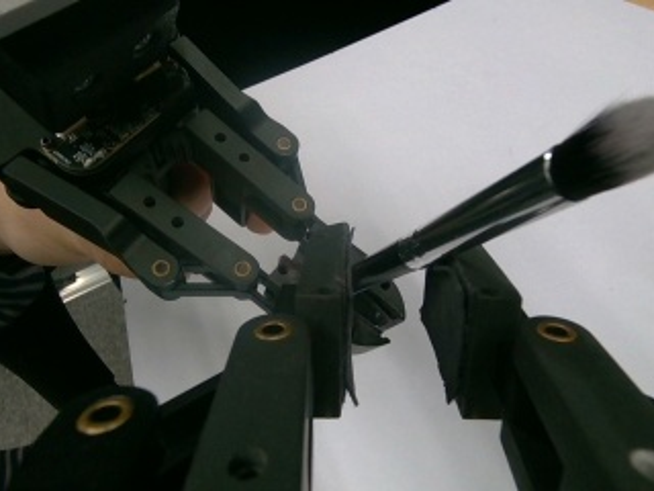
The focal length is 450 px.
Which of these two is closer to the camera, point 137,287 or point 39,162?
point 39,162

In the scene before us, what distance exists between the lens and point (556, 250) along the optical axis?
247mm

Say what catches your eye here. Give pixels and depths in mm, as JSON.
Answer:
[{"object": "makeup brush", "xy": [489, 209], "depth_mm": 61}]

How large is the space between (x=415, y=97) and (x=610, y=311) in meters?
0.235

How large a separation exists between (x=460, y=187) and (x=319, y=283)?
0.240 metres

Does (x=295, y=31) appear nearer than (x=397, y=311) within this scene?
No

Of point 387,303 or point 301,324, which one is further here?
point 387,303

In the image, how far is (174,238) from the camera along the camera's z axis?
0.128m

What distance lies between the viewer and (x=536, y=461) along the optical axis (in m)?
0.062

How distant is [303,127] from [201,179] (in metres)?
0.227

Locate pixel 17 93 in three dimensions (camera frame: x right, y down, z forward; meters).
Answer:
(-0.077, -0.038, 0.114)

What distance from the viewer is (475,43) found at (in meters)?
0.407

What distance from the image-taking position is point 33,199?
0.428 feet

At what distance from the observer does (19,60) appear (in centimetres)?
10.0

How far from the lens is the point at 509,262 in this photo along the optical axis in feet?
0.821

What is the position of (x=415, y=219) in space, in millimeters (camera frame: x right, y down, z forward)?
(59, -17, 289)

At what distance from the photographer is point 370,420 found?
0.215 m

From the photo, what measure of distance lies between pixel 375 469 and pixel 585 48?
37.0 centimetres
